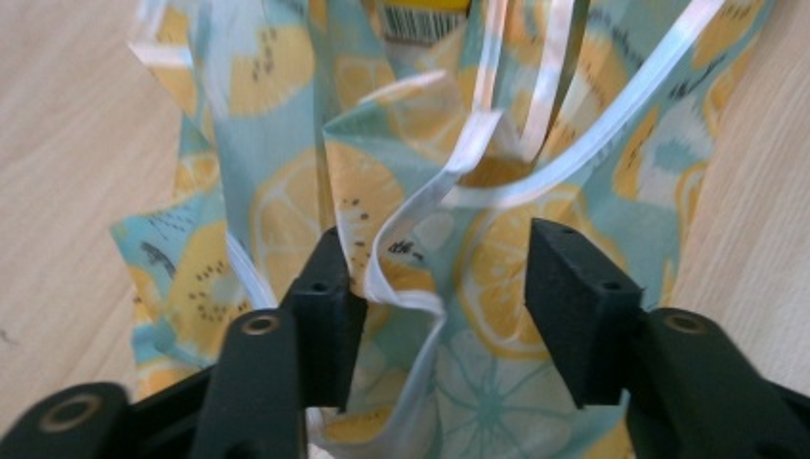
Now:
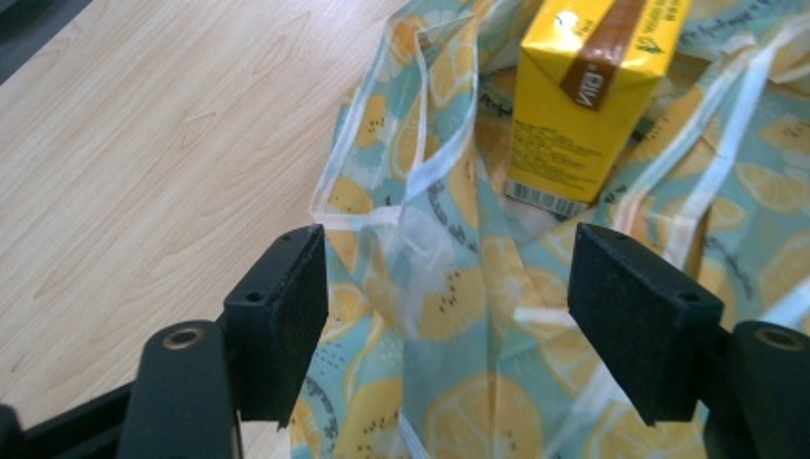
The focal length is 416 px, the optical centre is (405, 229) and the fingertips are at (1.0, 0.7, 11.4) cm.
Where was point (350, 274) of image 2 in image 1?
[192, 121]
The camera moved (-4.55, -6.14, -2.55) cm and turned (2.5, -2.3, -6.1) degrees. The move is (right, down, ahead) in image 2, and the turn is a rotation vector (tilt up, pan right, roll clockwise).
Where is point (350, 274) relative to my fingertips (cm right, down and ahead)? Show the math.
Same point in image 1: (192, 121)
Lens distortion: small
Corrected for the turn = (192, 121) rotated by (-2.5, 2.3, 6.1) degrees = (226, 122)
Shift in y = 122 − 274 = -152 px
Pixels from centre = 122 − 229 = -107 px
Depth = (focal length × move down − pixels from centre × move ahead) / shift = (416 × (-6.14) − (-107) × (-2.55)) / (-152) = (-2554.24 − 272.85) / (-152) = -2827.09 / (-152) = 18.6 cm
Right of the camera = (x − centre x) × depth / focal length = (350 − 405) × 18.6 / 416 = -2.5 cm
Down from the camera = (y − centre y) × depth / focal length = (274 − 229) × 18.6 / 416 = 2.0 cm
From the fingertips = (right, down, depth) − fingertips = (-2.5, 2.0, 18.6) − (1.0, 0.7, 11.4) = (-3.5, 1.3, 7.2) cm
Between the fingers? no
